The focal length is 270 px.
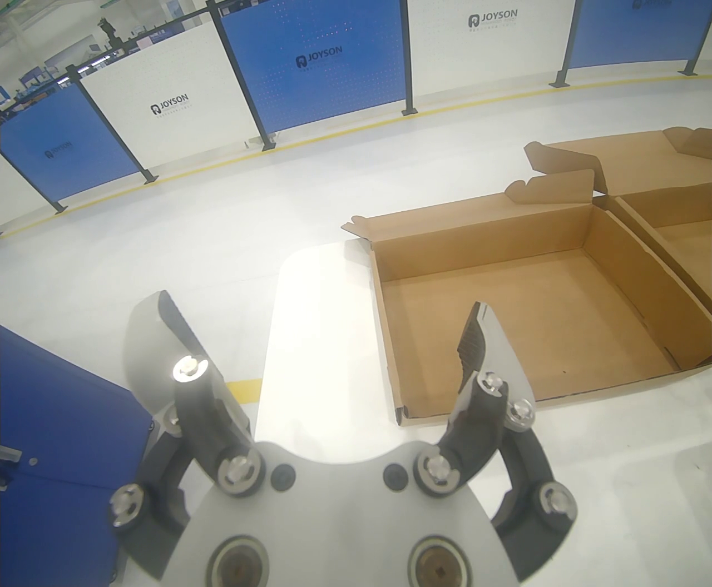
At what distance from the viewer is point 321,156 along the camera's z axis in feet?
7.927

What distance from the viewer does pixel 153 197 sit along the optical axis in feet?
8.634

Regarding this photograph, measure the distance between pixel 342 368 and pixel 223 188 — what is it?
258.4 cm

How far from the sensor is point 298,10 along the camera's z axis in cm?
195.7

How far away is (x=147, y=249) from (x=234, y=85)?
1.713m

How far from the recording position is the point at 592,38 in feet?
6.722

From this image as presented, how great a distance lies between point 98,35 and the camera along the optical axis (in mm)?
2203

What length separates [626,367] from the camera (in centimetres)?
26.5

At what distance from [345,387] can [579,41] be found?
11.983 feet

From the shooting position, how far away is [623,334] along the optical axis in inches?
11.30

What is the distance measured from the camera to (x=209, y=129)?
2.676 metres

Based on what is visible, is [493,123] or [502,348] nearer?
[502,348]

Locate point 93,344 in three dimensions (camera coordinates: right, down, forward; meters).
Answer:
(-1.488, 0.299, 1.487)

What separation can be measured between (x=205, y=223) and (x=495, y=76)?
2.991 meters

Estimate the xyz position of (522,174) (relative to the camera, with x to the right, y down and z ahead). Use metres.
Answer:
(1.162, -0.786, 1.687)

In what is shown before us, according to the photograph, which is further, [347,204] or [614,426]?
[347,204]

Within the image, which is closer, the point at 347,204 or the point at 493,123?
the point at 347,204

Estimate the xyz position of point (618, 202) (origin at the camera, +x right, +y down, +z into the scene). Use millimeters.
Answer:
(362, -122, 325)

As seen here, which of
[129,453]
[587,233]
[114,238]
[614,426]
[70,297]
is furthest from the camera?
[114,238]

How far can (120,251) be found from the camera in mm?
2095

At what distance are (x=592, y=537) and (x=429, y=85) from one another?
323.1 cm

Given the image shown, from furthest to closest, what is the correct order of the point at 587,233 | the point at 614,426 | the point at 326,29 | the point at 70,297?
the point at 326,29
the point at 70,297
the point at 587,233
the point at 614,426

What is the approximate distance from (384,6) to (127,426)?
10.414ft
